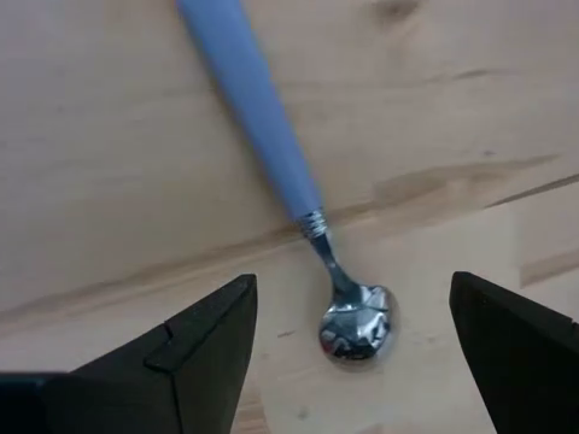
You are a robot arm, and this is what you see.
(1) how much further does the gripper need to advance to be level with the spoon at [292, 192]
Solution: 34 millimeters
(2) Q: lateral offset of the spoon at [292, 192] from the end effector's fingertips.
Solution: left 20 millimeters
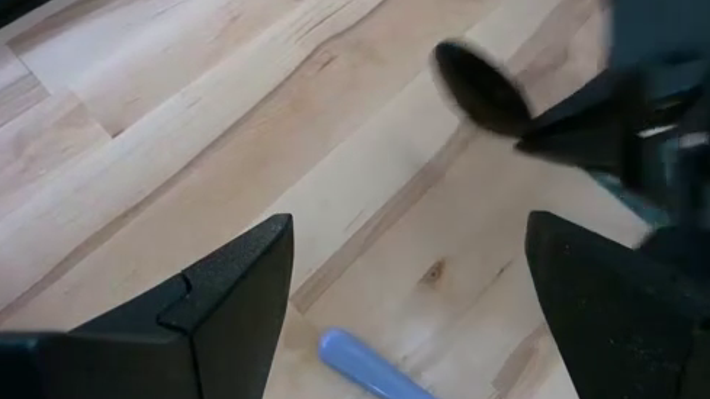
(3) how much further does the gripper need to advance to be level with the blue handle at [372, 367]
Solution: 91 millimeters
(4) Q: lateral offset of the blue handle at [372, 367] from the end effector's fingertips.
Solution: left 8 millimeters
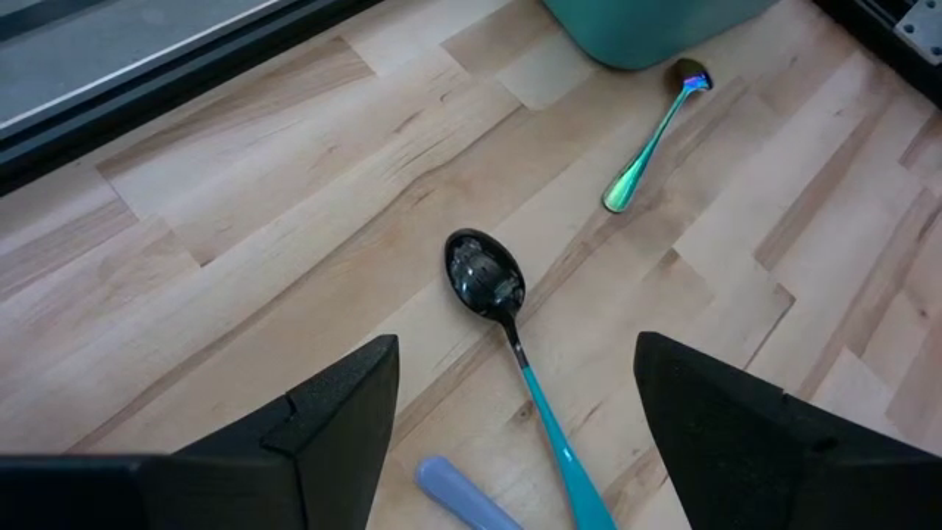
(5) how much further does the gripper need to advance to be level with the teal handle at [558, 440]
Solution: 117 millimeters
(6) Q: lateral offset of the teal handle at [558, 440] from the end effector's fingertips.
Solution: right 35 millimeters
